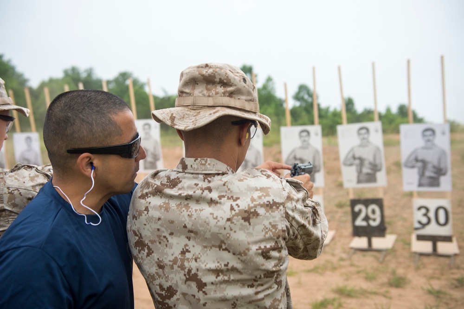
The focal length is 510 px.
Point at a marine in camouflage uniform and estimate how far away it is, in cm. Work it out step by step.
Position in the image: (220, 210)
Opposite edges: (209, 63), (227, 306)
Span in the image = sqrt((227 - 209)^2 + (306 - 63)^2) = 244 px
True span ≈ 71.9 cm
Depth = focal length * true span / span in the image = 510 * 71.9 / 244 = 150.3 cm
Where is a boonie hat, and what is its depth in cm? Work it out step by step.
Position in the image: (212, 98)
Opposite edges: (151, 112), (256, 93)
Span in the image = sqrt((256 - 151)^2 + (112 - 93)^2) = 107 px
True span ≈ 32.5 cm
Depth = focal length * true span / span in the image = 510 * 32.5 / 107 = 154.9 cm
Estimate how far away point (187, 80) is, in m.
1.569
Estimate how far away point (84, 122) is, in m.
1.468
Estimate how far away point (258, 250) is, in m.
1.458
